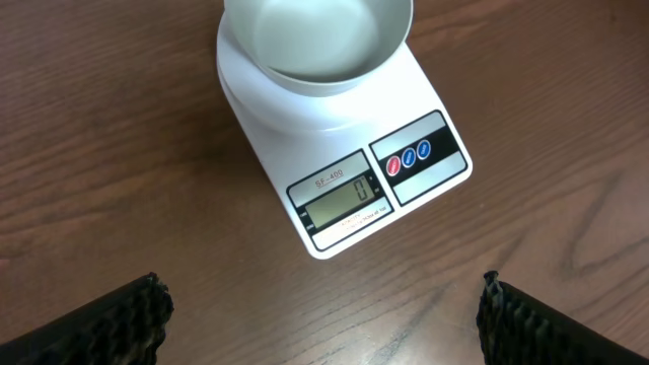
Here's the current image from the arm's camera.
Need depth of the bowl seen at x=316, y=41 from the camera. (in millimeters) Depth: 249 mm.
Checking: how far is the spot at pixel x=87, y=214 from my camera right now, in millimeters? It's roughly 252 mm from the lens.
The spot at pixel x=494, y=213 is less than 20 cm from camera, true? no
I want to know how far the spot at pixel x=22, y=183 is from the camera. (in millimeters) It's roughly 252 mm from the lens.
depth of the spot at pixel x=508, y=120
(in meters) 0.296 m, roughly.
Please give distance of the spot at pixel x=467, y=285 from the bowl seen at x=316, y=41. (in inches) Close to 9.0 in.
